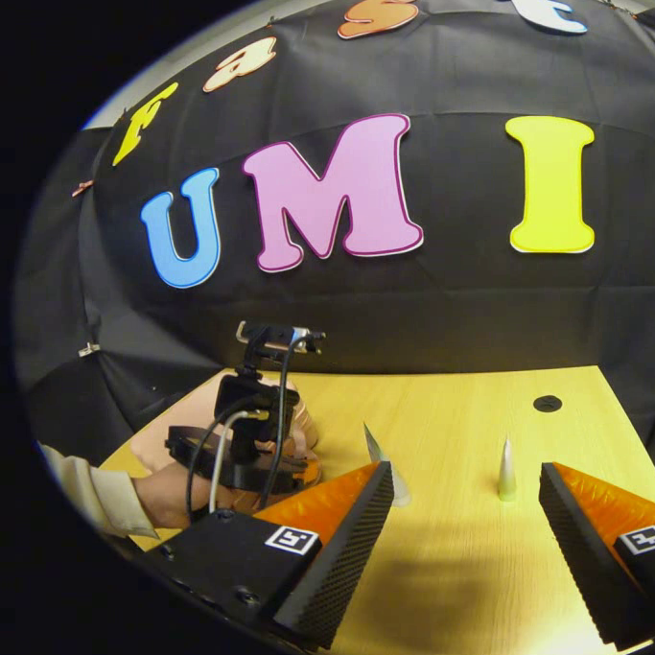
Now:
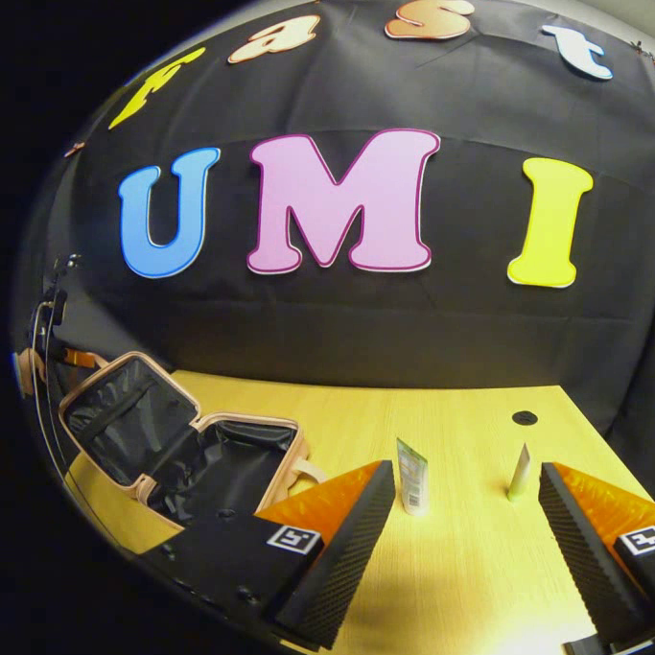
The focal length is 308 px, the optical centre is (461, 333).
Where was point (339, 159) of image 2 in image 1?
[318, 157]
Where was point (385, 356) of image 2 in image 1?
[402, 341]
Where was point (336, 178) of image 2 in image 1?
[318, 175]
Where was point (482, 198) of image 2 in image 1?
[468, 166]
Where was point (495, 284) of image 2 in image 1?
[502, 255]
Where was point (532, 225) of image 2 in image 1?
[530, 188]
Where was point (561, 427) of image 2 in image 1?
[587, 413]
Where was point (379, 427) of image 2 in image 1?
[396, 417]
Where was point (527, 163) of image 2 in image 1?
[511, 124]
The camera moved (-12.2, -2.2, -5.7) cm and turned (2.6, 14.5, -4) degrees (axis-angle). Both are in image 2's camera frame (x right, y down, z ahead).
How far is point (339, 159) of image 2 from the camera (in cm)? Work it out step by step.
Match in image 1: (318, 157)
Lens distortion: too large to triangulate
Estimated depth: about 42.9 cm
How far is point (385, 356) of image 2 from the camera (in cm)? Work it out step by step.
Match in image 1: (402, 341)
Lens distortion: small
Corrected for the turn = (402, 341) rotated by (-2.6, -14.5, 4) degrees = (314, 349)
Parallax in x = 314 - 385 = -71 px
Pixels from centre = 314 - 461 = -147 px
Depth = (focal length * move right - pixels from centre * move ahead) / parallax = (308 * (-12.2) - (-147) * (-5.7)) / (-71) = (-3757.6 - 837.9) / (-71) = -4595.5 / (-71) = 64.7 cm
